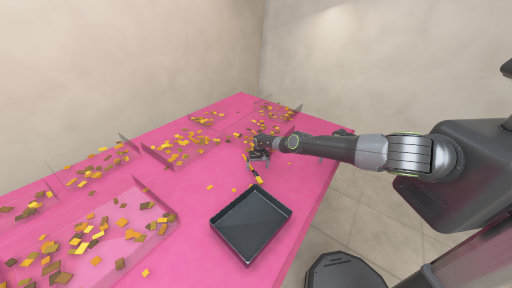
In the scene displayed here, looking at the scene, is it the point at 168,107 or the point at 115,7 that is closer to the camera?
the point at 115,7

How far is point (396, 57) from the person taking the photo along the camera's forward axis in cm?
215.7

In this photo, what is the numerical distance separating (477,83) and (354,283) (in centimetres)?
237.1

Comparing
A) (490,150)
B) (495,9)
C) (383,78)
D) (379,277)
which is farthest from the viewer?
(383,78)

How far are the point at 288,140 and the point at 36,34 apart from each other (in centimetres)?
164.7

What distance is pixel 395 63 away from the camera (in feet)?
7.174

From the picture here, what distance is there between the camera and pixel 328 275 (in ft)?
3.711

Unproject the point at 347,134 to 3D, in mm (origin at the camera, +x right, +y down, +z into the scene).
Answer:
(504, -52, 1013)

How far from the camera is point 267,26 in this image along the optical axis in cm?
283.6

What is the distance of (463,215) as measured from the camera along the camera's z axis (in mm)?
438

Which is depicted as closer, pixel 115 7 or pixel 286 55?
pixel 115 7

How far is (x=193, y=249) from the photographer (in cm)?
74.4

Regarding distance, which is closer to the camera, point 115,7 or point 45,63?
point 45,63

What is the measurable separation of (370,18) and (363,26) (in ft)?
0.307

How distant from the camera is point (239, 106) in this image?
180.9 cm

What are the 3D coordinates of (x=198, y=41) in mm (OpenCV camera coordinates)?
(-639, -1139, 2043)

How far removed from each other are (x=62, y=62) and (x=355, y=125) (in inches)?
126.84

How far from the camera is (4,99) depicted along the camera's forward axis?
111.4 cm

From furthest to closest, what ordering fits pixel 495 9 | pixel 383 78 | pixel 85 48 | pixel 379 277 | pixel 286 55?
1. pixel 286 55
2. pixel 383 78
3. pixel 495 9
4. pixel 85 48
5. pixel 379 277

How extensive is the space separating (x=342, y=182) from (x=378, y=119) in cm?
115.5

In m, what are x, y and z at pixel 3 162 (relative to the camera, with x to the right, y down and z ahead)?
(-1.660, 0.122, 1.208)

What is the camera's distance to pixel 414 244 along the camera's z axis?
1589 millimetres

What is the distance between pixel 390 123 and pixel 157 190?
112.57 inches
